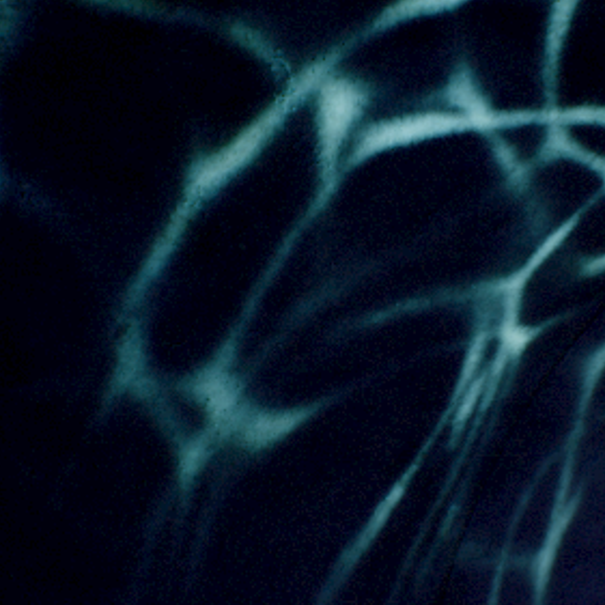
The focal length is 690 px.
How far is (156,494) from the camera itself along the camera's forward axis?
2.23m

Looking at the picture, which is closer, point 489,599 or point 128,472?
point 128,472

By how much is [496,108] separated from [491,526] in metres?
1.76

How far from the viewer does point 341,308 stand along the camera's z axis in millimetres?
2185

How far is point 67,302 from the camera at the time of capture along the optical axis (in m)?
1.92

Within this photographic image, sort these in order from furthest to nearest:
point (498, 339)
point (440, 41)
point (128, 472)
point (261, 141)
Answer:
point (498, 339)
point (128, 472)
point (261, 141)
point (440, 41)

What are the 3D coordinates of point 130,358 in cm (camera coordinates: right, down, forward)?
(-48, 17, 207)

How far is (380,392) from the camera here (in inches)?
94.0

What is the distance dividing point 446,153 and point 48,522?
1576 mm

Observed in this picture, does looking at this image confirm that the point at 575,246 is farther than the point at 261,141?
Yes

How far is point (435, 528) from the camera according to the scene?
268 cm

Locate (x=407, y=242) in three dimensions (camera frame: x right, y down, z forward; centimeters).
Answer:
(33, -18, 209)

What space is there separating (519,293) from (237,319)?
0.96 m

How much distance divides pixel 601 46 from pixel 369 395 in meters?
1.30

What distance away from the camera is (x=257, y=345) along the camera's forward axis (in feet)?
7.12

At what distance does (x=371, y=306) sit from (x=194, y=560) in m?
1.03

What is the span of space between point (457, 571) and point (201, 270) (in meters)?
1.70

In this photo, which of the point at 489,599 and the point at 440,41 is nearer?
the point at 440,41

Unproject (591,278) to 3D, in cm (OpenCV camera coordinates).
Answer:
(102, -8, 232)

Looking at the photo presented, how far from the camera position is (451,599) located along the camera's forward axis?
276 centimetres

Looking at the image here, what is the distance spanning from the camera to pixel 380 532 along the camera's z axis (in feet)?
8.47

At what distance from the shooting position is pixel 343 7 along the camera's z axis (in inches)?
62.7

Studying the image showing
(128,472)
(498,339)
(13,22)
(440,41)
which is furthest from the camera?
(498,339)
